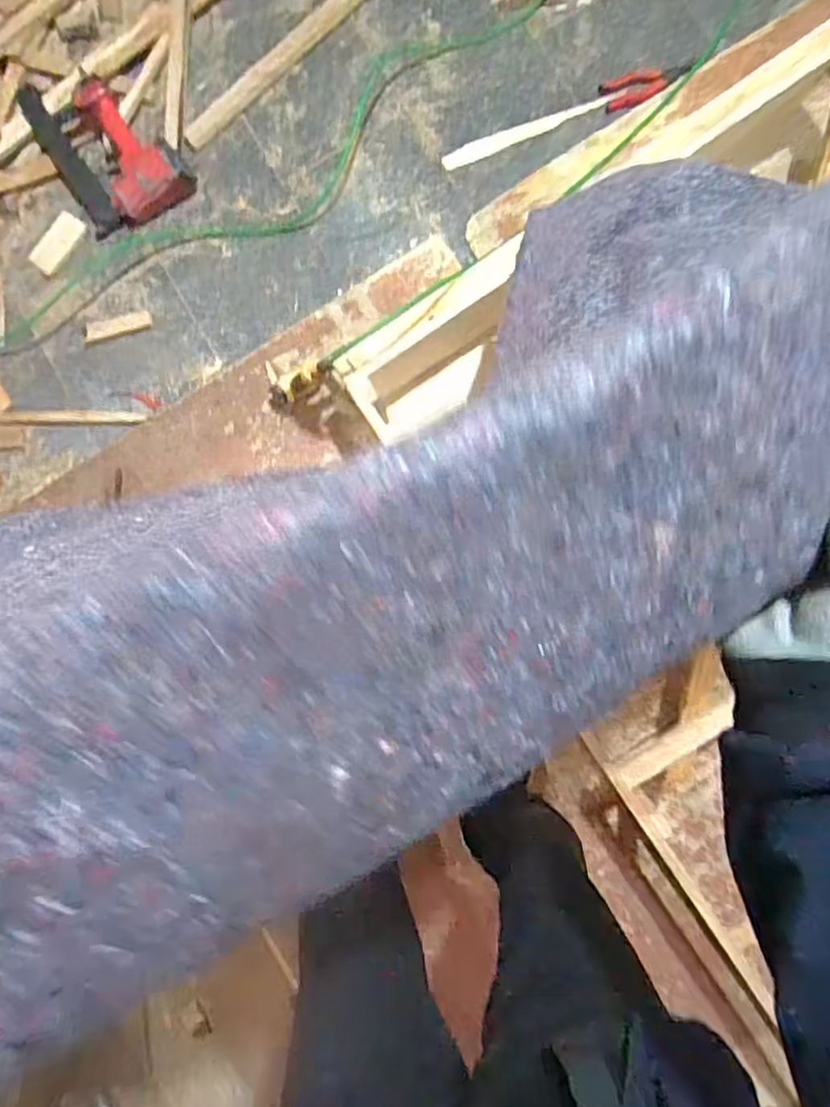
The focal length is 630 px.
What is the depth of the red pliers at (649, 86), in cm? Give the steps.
Edges: (599, 97), (696, 62)
Physical size across the line of sight ≈ 22.3 cm
Size in the image = √((696 - 599)² + (97 - 62)²) = 103 px
Depth = focal length · physical size / size in the image = 630 · 22.3 / 103 = 136.4 cm
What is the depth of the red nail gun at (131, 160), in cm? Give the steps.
Edges: (26, 84), (120, 229)
Physical size across the line of sight ≈ 36.5 cm
Size in the image = √((120 - 26)² + (229 - 84)²) = 173 px
Depth = focal length · physical size / size in the image = 630 · 36.5 / 173 = 132.9 cm
